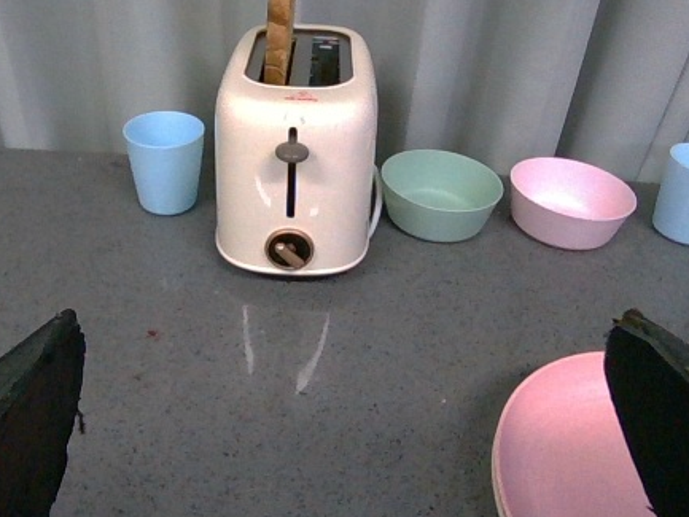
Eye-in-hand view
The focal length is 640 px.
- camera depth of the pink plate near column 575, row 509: 37.4 centimeters
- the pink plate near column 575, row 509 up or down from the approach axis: Down
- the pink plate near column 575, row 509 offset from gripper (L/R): Right: 16.3 centimeters
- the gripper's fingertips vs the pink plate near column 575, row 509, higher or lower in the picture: Higher
